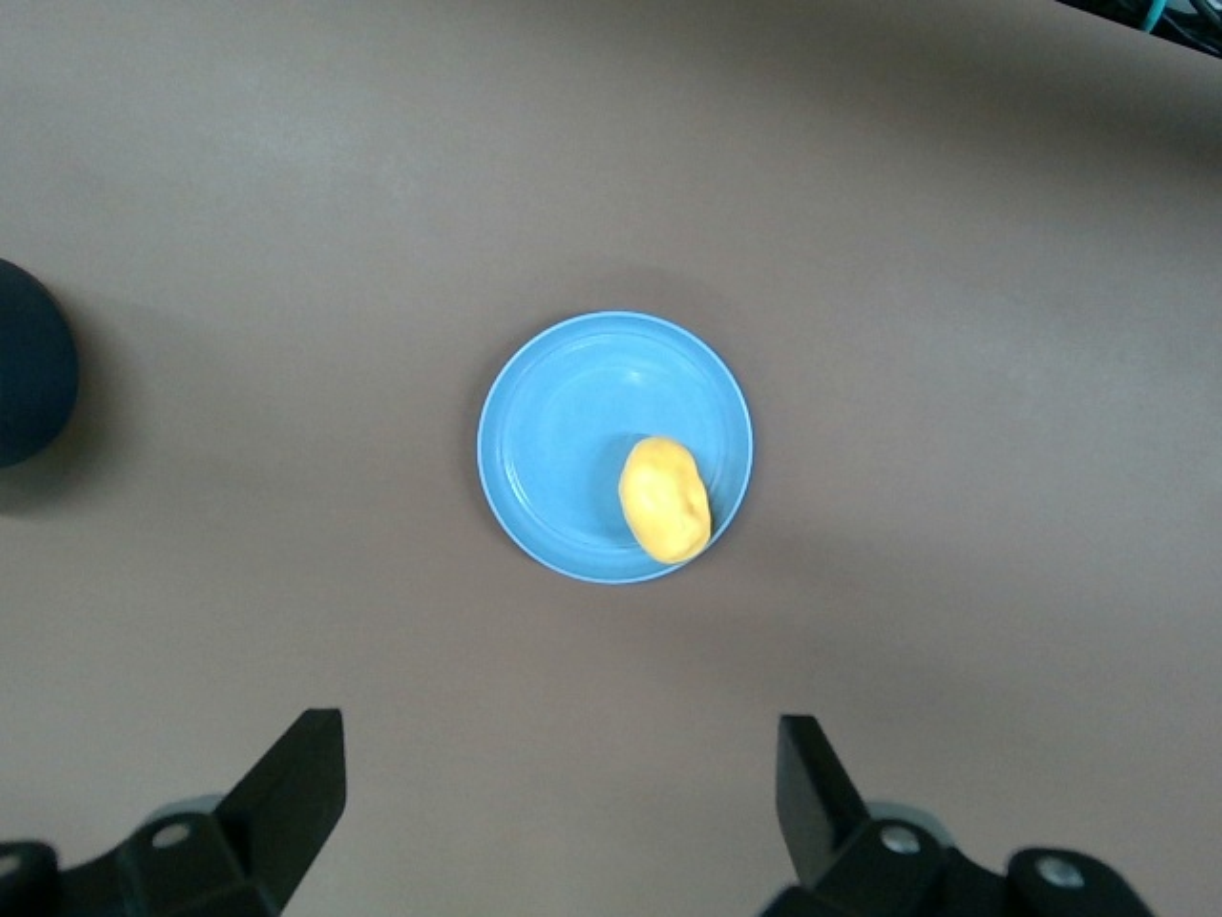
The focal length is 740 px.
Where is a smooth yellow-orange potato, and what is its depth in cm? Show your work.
Position in the image: (663, 497)
Edges: (644, 439), (684, 561)
Size in pixels = sqrt((684 - 644)^2 + (561 - 439)^2) = 128 px
True size: about 9.0 cm
Depth = focal length * true size / size in pixels = 740 * 9.0 / 128 = 52.0 cm
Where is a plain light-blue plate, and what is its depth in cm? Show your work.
Position in the image: (608, 381)
Edges: (518, 543), (711, 350)
Size in pixels = sqrt((711 - 518)^2 + (543 - 350)^2) = 273 px
True size: about 20.0 cm
Depth = focal length * true size / size in pixels = 740 * 20.0 / 273 = 54.2 cm
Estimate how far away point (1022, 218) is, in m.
0.535
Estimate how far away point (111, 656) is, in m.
0.572
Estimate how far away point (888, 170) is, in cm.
52.7
